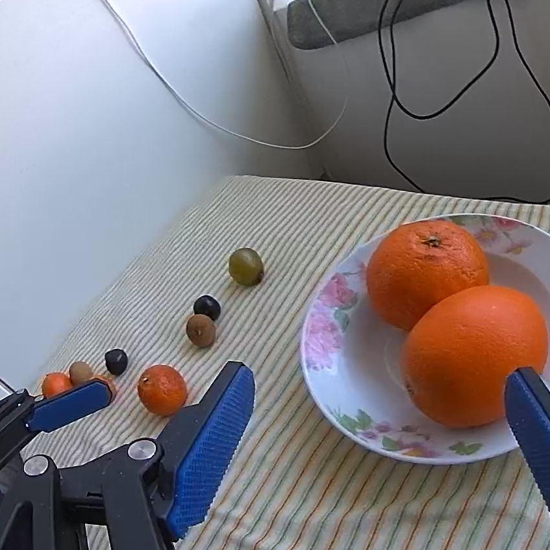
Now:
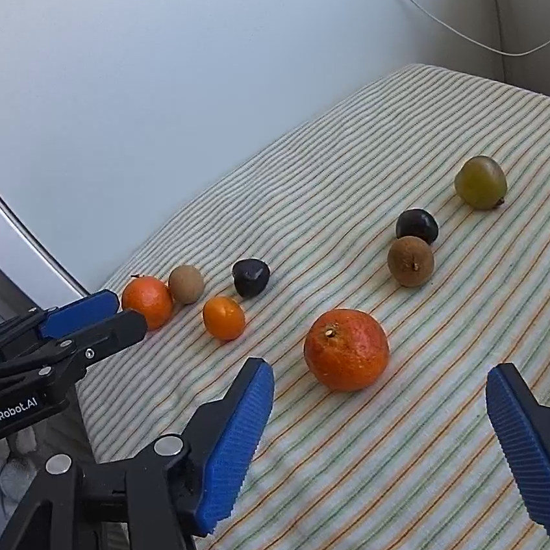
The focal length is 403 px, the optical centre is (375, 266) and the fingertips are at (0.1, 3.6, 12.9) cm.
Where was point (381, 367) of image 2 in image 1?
[181, 397]
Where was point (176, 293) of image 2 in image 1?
[74, 380]
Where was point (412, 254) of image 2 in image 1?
[195, 325]
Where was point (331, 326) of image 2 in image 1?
[146, 375]
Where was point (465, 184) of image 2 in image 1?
[233, 270]
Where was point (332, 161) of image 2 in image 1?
[166, 270]
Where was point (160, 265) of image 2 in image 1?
[64, 364]
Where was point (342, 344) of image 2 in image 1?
[151, 384]
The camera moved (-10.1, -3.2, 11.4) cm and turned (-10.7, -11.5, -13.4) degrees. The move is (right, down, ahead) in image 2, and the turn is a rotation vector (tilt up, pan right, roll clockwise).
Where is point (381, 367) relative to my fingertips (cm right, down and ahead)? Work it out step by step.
In image 1: (181, 397)
Lens distortion: too large to triangulate
Depth: about 17.5 cm
Right of the camera = (x - centre x) * depth / focal length = (381 - 375) * 17.5 / 403 = 0.3 cm
Down from the camera = (y - centre y) * depth / focal length = (367 - 266) * 17.5 / 403 = 4.4 cm
Offset = (right, down, depth) - fingertips = (0.3, 4.4, 17.5) - (0.1, 3.6, 12.9) = (0.2, 0.8, 4.6) cm
Is that point where the fingertips would close? no
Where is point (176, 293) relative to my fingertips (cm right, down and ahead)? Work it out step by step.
In image 1: (74, 380)
Lens distortion: too large to triangulate
Depth: about 24.2 cm
Right of the camera: about -13.1 cm
Down from the camera: about 1.7 cm
Offset = (right, down, depth) - fingertips = (-13.1, 1.7, 24.2) - (0.1, 3.6, 12.9) = (-13.2, -1.9, 11.3) cm
Is that point where the fingertips would close? no
